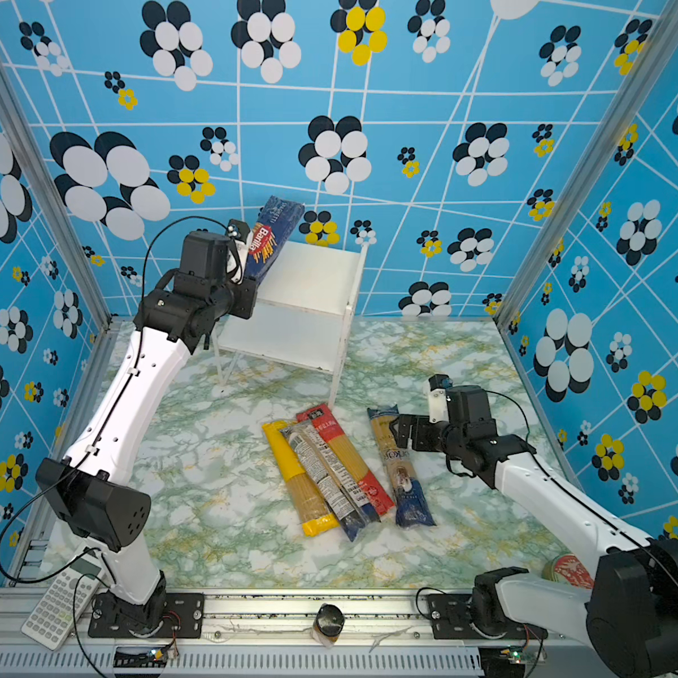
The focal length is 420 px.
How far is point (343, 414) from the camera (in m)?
1.027
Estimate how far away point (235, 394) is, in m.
1.064
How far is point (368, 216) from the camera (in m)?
1.017
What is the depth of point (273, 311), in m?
0.797
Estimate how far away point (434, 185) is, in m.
0.959
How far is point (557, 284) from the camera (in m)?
1.025
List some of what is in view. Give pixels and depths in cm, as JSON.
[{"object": "red spaghetti bag", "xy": [318, 417], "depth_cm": 98.4}]
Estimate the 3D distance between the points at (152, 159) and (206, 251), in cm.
51.6
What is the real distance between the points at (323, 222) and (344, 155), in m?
0.168
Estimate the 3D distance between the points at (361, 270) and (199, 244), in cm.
39.7
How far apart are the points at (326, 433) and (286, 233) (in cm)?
44.9
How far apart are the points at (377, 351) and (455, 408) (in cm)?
46.8
